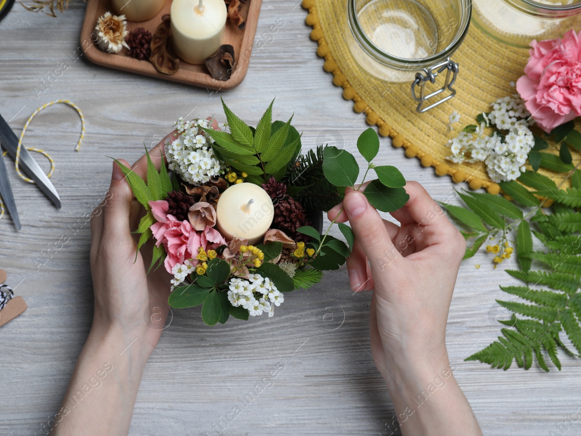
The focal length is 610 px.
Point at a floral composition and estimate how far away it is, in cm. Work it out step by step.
Position in the image: (256, 228)
Endpoints: (139, 241), (399, 172)
Size in pixels = sqrt((399 - 139)^2 + (241 - 172)^2) = 269 px
Actual size: about 22.2 cm
Depth = focal length * actual size / size in pixels = 610 * 22.2 / 269 = 50.3 cm
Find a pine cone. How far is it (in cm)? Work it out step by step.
Position in the image: (290, 218)
Endpoints: (279, 201), (306, 242)
Size in pixels = sqrt((306 - 279)^2 + (242 - 201)^2) = 49 px
Actual size: about 4.0 cm
Depth = focal length * actual size / size in pixels = 610 * 4.0 / 49 = 49.8 cm
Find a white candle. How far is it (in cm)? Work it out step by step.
Position in the image: (244, 212)
Endpoints: (228, 239), (259, 187)
Size in pixels = sqrt((259 - 228)^2 + (239 - 187)^2) = 61 px
Actual size: about 4.8 cm
Depth = focal length * actual size / size in pixels = 610 * 4.8 / 61 = 48.0 cm
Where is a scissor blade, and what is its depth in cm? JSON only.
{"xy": [4, 135], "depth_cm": 64.3}
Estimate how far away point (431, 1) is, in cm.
66.3
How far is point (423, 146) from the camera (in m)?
0.655
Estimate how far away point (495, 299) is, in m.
0.653
